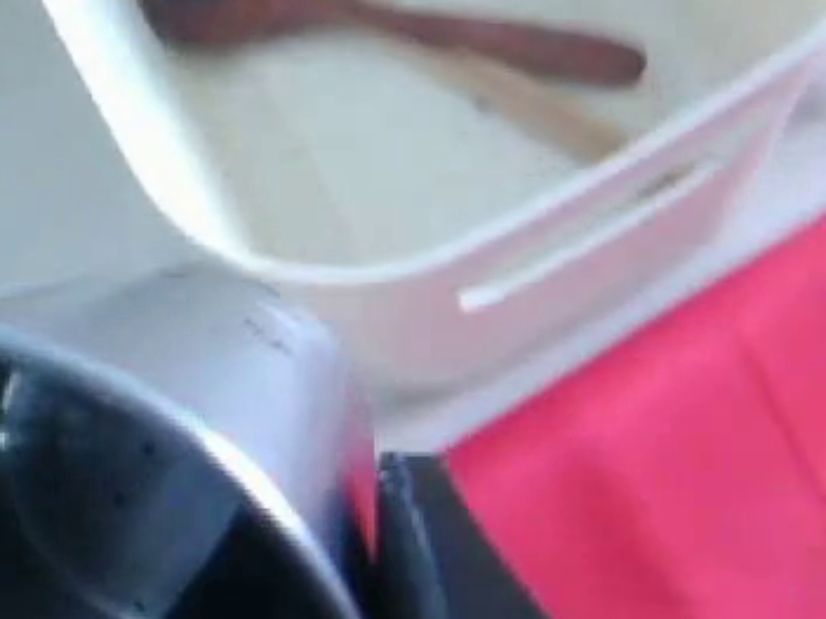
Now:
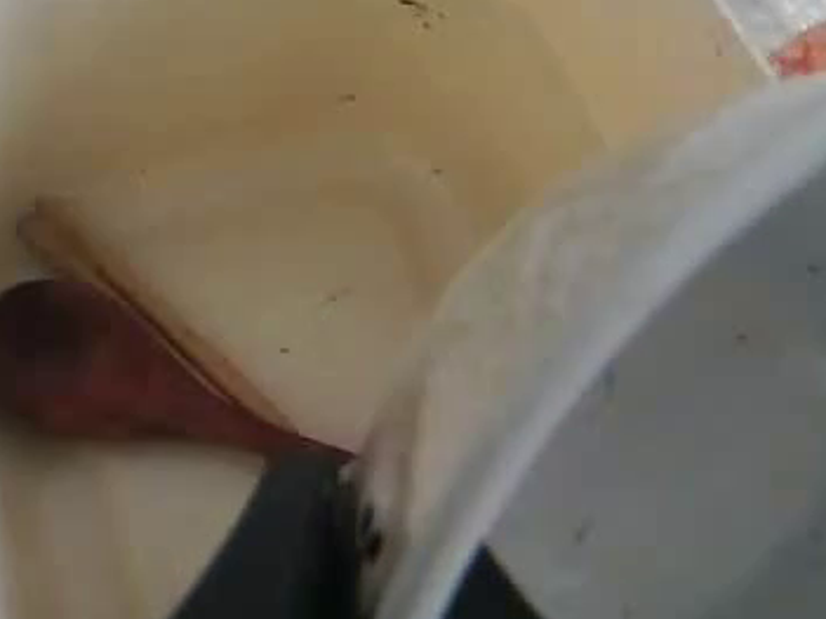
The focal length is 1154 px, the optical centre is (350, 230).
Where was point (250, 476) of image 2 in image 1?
[364, 45]
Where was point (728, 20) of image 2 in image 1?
out of view
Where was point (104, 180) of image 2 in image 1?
out of view
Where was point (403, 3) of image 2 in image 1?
out of view
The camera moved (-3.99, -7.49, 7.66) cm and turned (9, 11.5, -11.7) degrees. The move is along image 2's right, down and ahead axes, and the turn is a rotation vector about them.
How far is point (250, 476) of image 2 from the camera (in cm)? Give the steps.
In image 1: (364, 45)
Lens distortion: small
Corrected for the turn = (364, 45) rotated by (-9, -11.5, 11.7) degrees = (151, 209)
Parallax in y = 209 − 476 = -267 px
Pixels from centre = 209 − 230 = -21 px
Depth = (focal length × move down − pixels from centre × move ahead) ÷ parallax = (1154 × (-7.49) − (-21) × 7.66) ÷ (-267) = (-8643.46 − (-160.86)) ÷ (-267) = -8482.6 ÷ (-267) = 31.8 cm
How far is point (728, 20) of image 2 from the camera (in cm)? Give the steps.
In image 1: out of view, so can't triangulate
Estimated depth ≈ 23.4 cm
